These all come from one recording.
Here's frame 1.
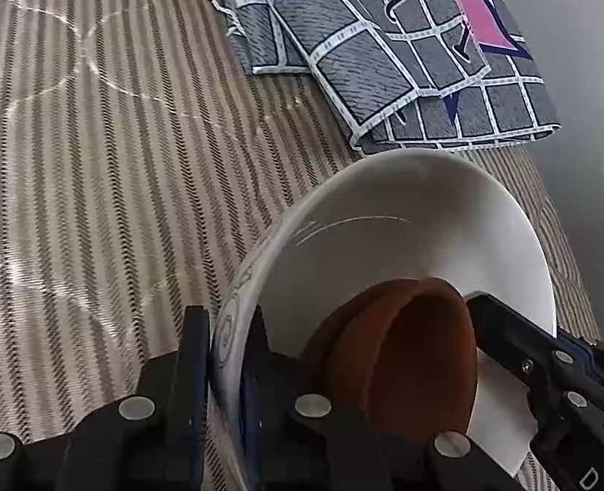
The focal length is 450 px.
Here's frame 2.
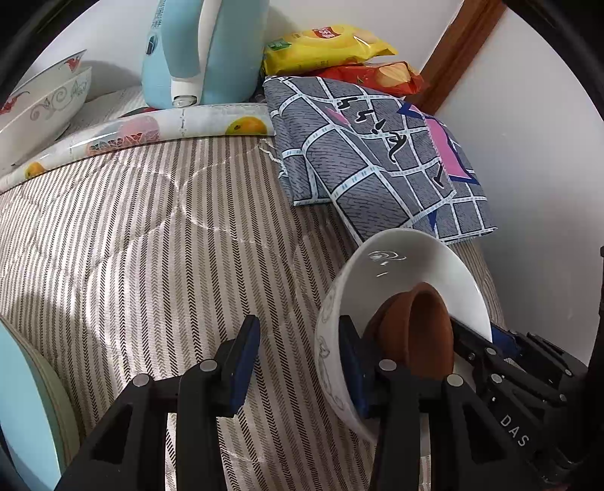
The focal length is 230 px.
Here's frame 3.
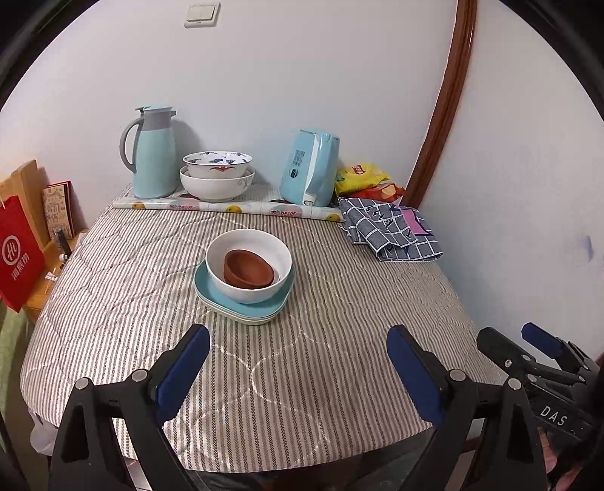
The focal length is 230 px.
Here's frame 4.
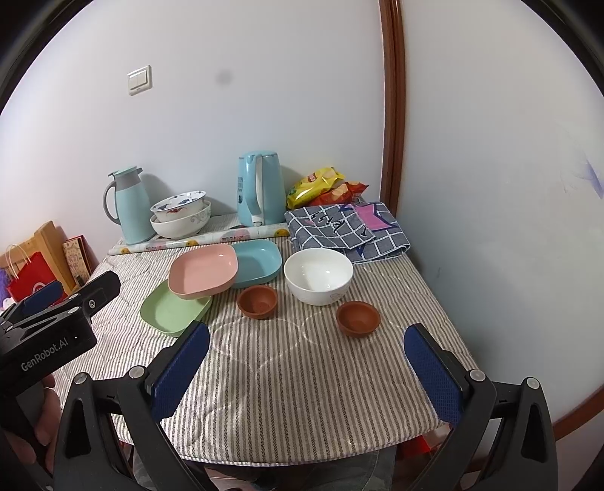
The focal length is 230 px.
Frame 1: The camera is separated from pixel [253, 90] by 0.228 m.
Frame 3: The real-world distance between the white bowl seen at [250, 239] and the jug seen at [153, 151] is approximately 0.365 m.
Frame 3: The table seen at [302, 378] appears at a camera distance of 0.277 m.
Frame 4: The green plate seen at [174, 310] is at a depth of 0.394 m.
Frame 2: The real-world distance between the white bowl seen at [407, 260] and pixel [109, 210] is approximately 0.215 m.
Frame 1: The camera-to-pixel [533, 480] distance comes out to 0.217 m.
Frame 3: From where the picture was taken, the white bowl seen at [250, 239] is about 0.358 m away.
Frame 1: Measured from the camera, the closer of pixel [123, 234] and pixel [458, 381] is pixel [458, 381].
